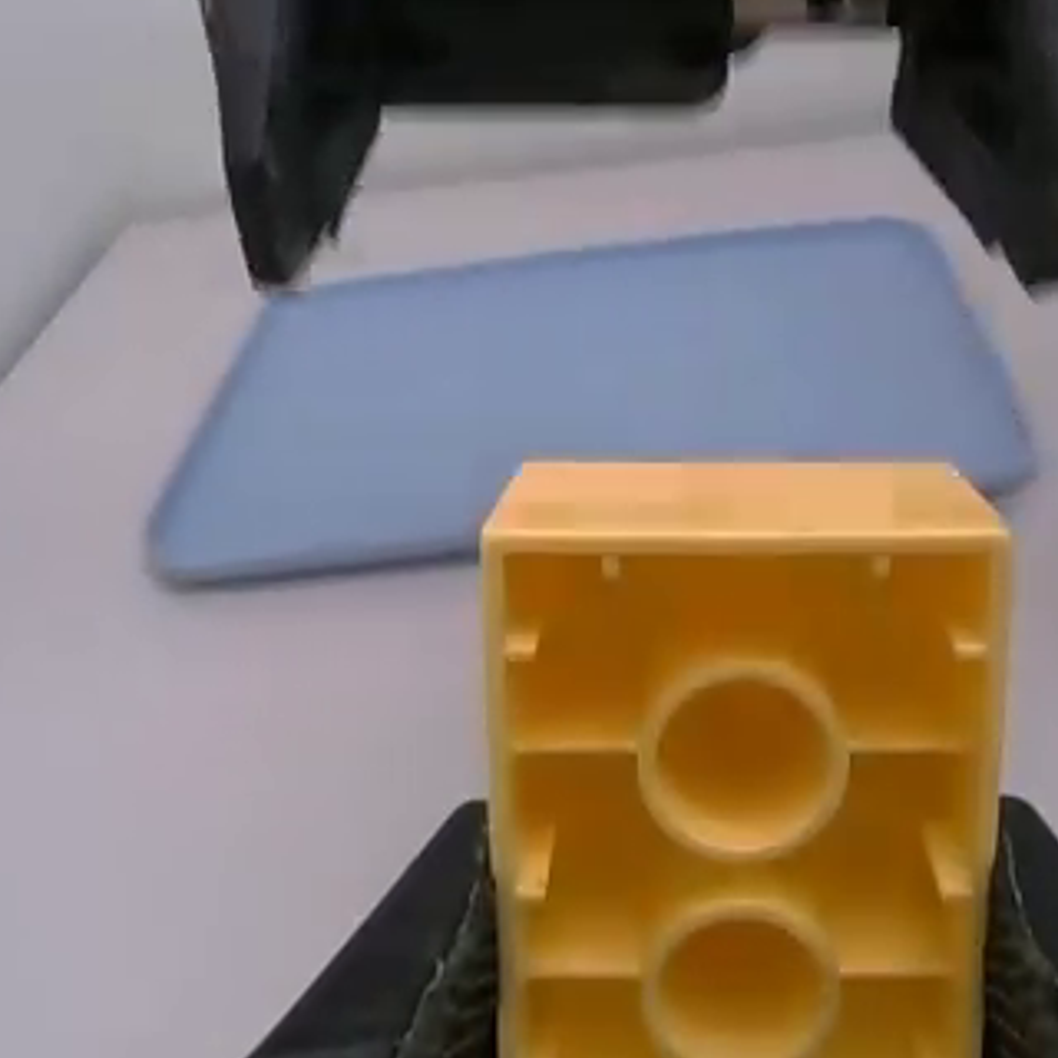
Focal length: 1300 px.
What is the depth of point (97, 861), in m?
0.41
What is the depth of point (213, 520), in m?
0.57
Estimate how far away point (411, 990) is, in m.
0.07
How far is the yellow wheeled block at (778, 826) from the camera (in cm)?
8.1
